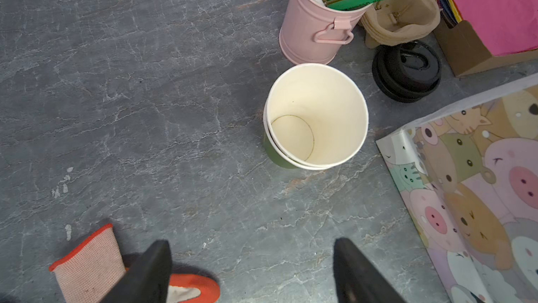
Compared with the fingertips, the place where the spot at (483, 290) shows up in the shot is lower.
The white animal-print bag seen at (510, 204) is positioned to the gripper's right.
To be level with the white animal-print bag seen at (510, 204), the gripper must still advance 2.8 inches.
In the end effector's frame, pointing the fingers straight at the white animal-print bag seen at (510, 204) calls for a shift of 7.8 inches to the right and 1.8 inches down.
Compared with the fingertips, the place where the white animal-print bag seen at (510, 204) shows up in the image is higher.
